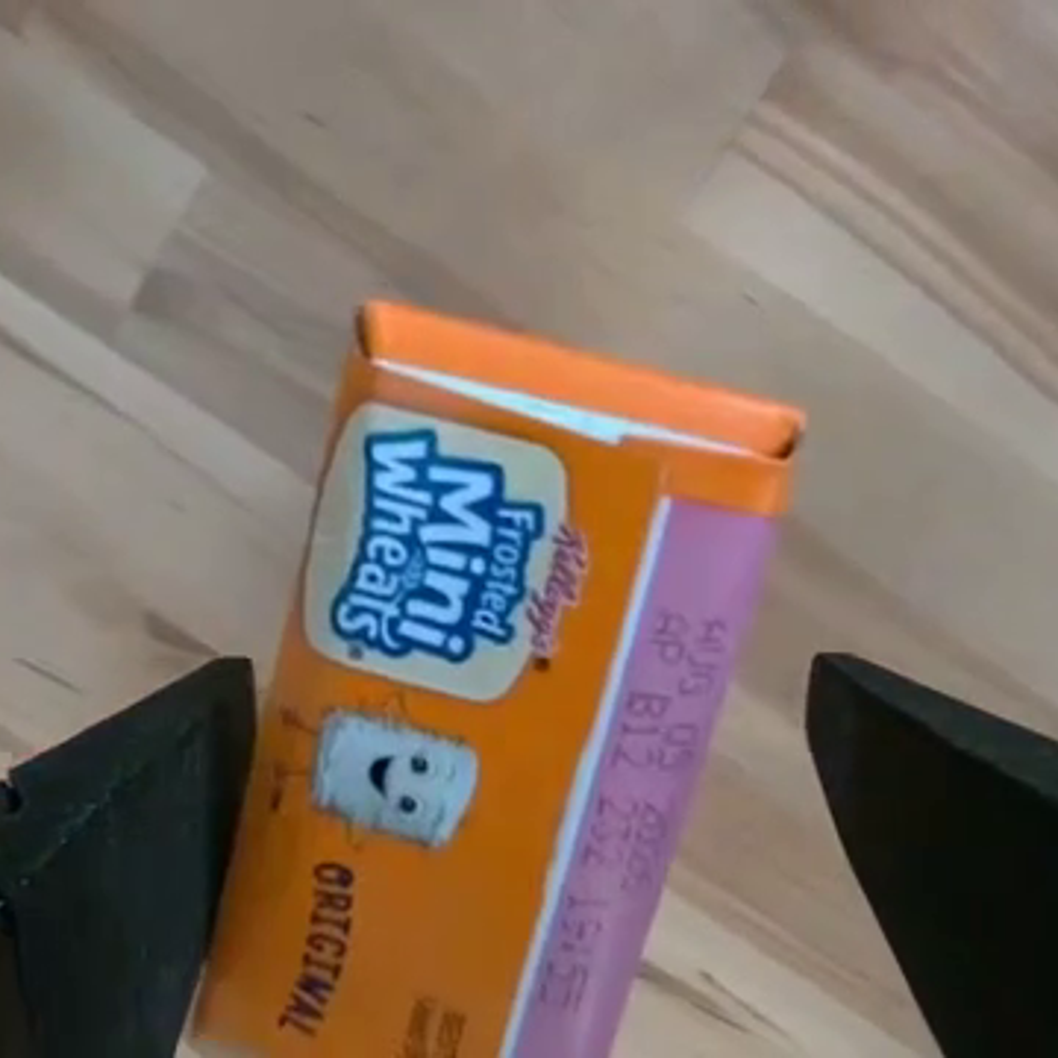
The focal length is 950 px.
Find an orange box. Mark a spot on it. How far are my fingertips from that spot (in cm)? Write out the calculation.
Where the fingertips would meet: pixel (548, 693), depth ≈ 10.9 cm
Orange box: pixel (556, 483), depth ≈ 7.7 cm
Ahead = object depth - fingertip depth = 7.7 - 10.9 = -3.2 cm
Right of the fingertips ≈ -0.2 cm
Down from the fingertips ≈ -2.2 cm
Straight-line distance = sqrt(ahead^2 + right^2 + down^2) = sqrt((-3.2)^2 + (-0.2)^2 + (-2.2)^2) = 3.9 cm
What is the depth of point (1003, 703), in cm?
20.5
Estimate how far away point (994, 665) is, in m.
0.204
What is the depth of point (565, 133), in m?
0.194
